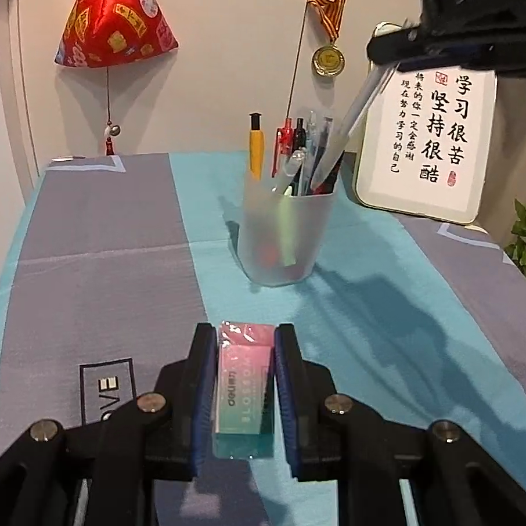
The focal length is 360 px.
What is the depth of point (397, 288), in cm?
32.6
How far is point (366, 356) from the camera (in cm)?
26.4
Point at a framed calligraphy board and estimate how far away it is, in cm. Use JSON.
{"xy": [428, 146], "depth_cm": 40.2}
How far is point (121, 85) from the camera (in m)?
0.575
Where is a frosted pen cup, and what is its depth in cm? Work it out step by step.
Position in the image: (283, 238)
Edge pixels: (240, 225), (320, 245)
Apparent size = √((320 − 240)² + (245 − 225)²) = 82 px
Actual size ≈ 6.8 cm
Distance from the camera = focal length × actual size ÷ apparent size = 360 × 6.8 ÷ 82 = 29.9 cm
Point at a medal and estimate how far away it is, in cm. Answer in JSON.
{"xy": [329, 61], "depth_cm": 61.5}
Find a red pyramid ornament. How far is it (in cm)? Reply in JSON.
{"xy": [114, 18], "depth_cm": 37.5}
